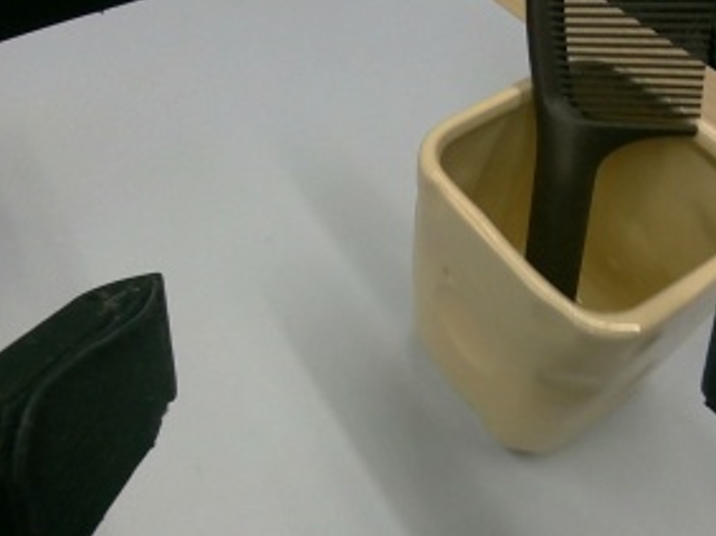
**Question:** how far away is the cup at [562, 337] from the camera in this shot
(in inches) Answer in a sentence.
**Answer:** The camera sees the cup at [562, 337] at a depth of 5.1 in.

**Question:** Give the depth of the spot at [312, 208] relative to the camera. (in inches) Answer in a sentence.
**Answer:** The z-distance from the camera to the spot at [312, 208] is 11.5 in.

**Question:** How far away does the spot at [497, 335] sit from the point where this was shot (inches)? Tell me briefly.
**Answer:** The spot at [497, 335] sits 6.2 in from the camera.

**Question:** Under 20 in from the camera, the spot at [418, 423]? True or false?
**Answer:** true

**Question:** Estimate the distance between the camera and the spot at [492, 509]. (in inches) Answer in a sentence.
**Answer:** The z-distance from the camera to the spot at [492, 509] is 8.0 in.

